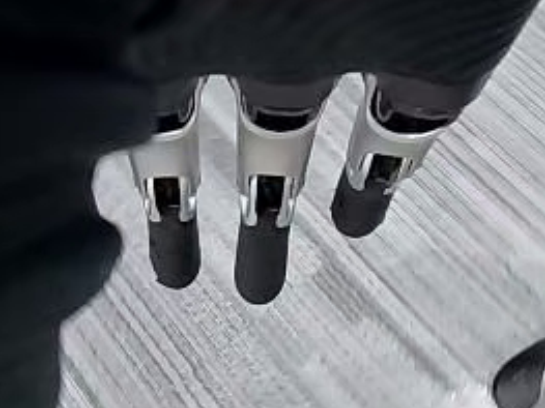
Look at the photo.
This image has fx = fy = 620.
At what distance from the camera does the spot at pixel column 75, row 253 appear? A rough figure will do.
roughly 60 mm

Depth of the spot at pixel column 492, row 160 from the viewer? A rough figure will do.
roughly 587 mm

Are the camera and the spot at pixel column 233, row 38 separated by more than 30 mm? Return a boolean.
true

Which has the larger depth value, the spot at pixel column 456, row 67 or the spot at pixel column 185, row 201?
the spot at pixel column 185, row 201

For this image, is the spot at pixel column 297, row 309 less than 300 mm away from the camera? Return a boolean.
false

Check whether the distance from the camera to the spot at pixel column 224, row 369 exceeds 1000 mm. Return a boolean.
false

